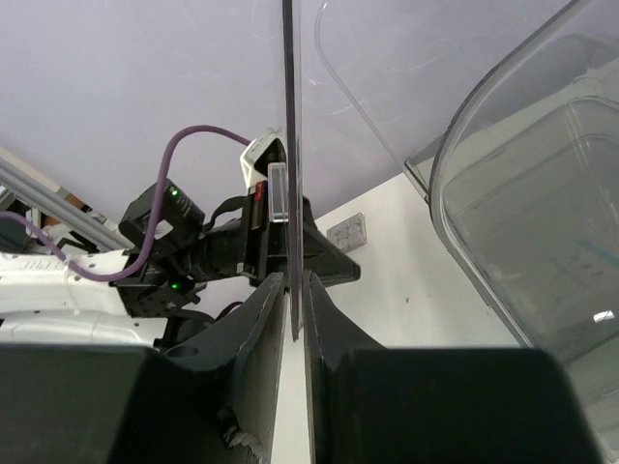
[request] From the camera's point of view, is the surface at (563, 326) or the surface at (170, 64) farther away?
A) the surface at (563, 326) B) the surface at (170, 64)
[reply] B
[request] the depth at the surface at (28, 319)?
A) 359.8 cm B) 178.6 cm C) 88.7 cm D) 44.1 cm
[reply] D
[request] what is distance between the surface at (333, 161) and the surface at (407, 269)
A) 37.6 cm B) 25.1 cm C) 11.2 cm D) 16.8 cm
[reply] B
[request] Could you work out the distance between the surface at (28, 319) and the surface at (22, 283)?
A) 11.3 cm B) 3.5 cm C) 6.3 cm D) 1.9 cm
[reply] C
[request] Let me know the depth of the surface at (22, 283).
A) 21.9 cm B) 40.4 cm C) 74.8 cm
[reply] B
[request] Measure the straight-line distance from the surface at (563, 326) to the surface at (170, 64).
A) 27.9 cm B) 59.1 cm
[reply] B
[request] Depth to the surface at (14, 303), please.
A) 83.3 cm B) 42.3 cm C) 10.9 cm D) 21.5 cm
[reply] B
